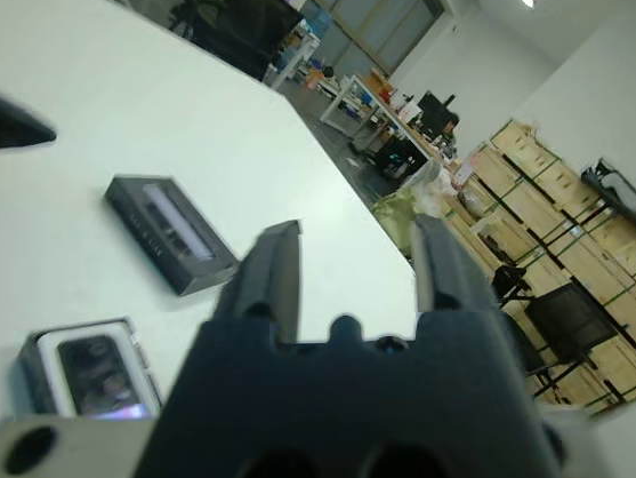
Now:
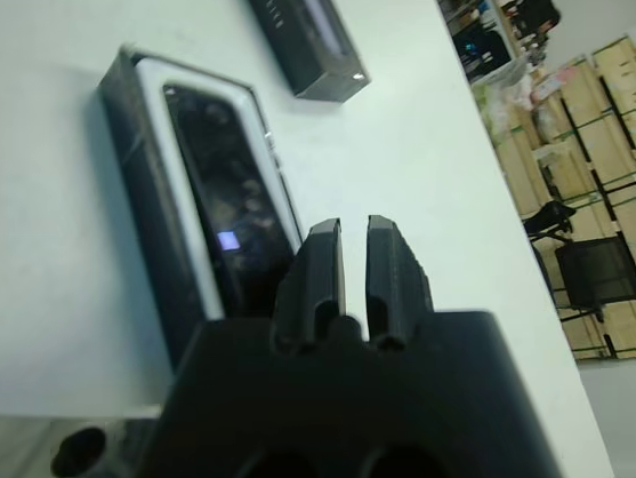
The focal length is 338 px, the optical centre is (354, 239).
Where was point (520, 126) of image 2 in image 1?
[452, 210]
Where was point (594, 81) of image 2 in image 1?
[499, 159]
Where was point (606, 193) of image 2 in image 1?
[547, 246]
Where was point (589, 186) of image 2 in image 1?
[531, 244]
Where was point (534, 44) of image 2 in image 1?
[443, 142]
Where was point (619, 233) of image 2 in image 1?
[572, 279]
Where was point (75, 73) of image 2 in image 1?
[3, 350]
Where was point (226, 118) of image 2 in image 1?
[105, 347]
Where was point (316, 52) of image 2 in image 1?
[186, 266]
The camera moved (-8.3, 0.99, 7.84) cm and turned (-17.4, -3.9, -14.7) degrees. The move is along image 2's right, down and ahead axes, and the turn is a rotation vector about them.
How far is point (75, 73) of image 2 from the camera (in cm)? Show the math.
Match in image 1: (3, 350)
Lens distortion: too large to triangulate
Estimated depth ≈ 10.6 cm
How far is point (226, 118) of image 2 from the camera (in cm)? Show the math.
Match in image 1: (105, 347)
Lens distortion: small
Without the rotation = (105, 347) rotated by (17.4, 3.9, 14.7) degrees = (138, 181)
Shift in x = 138 - 226 = -88 px
Pixels from centre = 138 - 354 = -216 px
Depth = (focal length · move right - pixels from centre · move ahead) / shift = (338 · (-8.3) - (-216) · 7.84) / (-88) = (-2805.4 - (-1693.44)) / (-88) = -1111.96 / (-88) = 12.6 cm
